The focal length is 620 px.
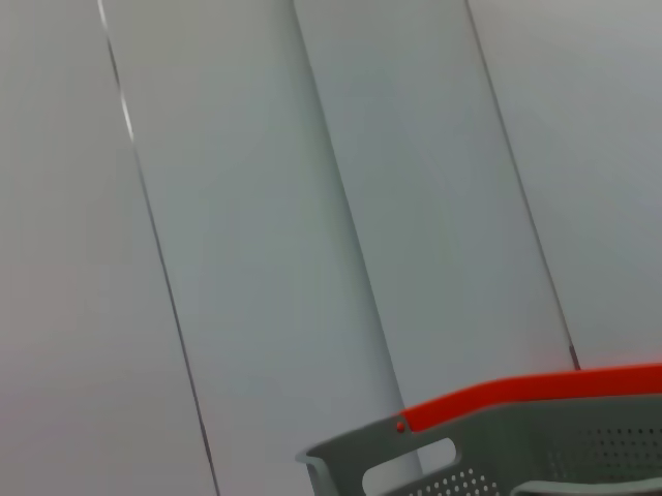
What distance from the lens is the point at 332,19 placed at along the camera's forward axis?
843mm

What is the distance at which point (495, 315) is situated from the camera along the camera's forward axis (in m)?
0.683

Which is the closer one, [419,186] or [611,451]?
[611,451]

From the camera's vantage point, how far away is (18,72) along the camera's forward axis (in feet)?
2.782

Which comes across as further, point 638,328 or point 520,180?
point 520,180

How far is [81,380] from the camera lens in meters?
0.822

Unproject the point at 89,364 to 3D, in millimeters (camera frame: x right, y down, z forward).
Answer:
(-326, 150, 829)

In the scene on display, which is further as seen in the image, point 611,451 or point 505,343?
point 505,343

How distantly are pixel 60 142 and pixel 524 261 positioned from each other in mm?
626

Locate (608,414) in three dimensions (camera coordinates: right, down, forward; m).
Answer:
(0.238, 0.145, 0.556)

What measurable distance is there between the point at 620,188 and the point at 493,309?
20.8cm

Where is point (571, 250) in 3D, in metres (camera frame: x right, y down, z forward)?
(0.215, 0.001, 0.579)

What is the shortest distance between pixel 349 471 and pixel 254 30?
2.211ft

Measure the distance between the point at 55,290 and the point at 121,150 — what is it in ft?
0.695

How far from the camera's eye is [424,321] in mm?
806

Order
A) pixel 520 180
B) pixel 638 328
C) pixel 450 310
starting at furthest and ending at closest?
1. pixel 450 310
2. pixel 520 180
3. pixel 638 328

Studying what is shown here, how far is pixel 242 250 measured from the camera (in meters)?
0.919

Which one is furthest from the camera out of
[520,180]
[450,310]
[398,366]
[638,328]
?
[398,366]

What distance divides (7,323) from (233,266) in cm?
29.6

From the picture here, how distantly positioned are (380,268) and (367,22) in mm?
322

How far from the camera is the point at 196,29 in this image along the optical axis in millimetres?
932

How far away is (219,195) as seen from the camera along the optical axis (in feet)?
3.011

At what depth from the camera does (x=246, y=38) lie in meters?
0.950
